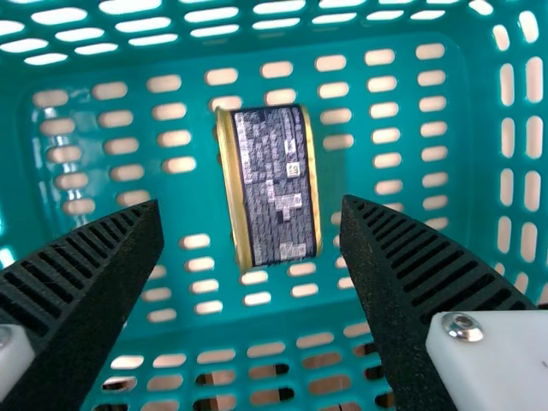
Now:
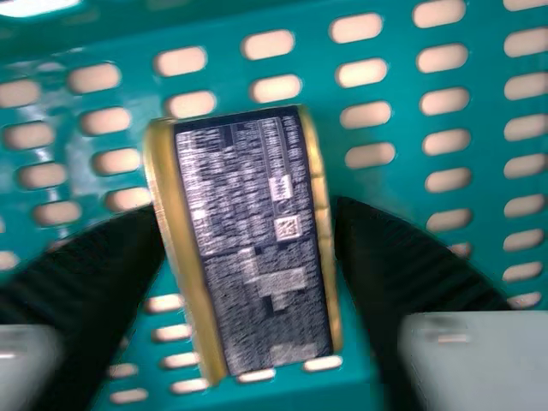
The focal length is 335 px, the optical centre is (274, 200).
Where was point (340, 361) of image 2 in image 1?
[316, 289]
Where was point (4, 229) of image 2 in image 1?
[87, 183]
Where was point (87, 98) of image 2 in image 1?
[158, 96]
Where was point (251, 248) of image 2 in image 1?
[272, 180]
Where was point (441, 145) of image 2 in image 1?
[382, 137]
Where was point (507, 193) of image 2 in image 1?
[423, 170]
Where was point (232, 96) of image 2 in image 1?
[252, 100]
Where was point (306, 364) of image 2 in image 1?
[293, 289]
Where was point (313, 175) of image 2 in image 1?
[308, 140]
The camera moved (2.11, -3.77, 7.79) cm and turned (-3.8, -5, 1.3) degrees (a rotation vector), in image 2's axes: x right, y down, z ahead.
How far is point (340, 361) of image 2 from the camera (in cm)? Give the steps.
In image 1: (316, 289)
Lens distortion: small
Without the rotation = (316, 289) rotated by (3.8, 5, -1.3) degrees = (347, 265)
Parallax in y = 265 - 361 = -96 px
Pixels from centre = 265 - 200 = 65 px
Depth = (focal length * move down - pixels from centre * move ahead) / parallax = (335 * (-3.77) - 65 * 7.79) / (-96) = (-1262.95 - 506.35) / (-96) = -1769.3 / (-96) = 18.4 cm
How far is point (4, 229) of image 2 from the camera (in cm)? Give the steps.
In image 1: (87, 183)
Lens distortion: small
Without the rotation = (87, 183) rotated by (3.8, 5, -1.3) degrees = (122, 166)
Parallax in x = 122 - 4 = 118 px
Pixels from centre = 122 - 274 = -152 px
Depth = (focal length * move right - pixels from centre * move ahead) / parallax = (335 * 2.11 - (-152) * 7.79) / 118 = (706.85 - (-1184.08)) / 118 = 1890.93 / 118 = 16.0 cm
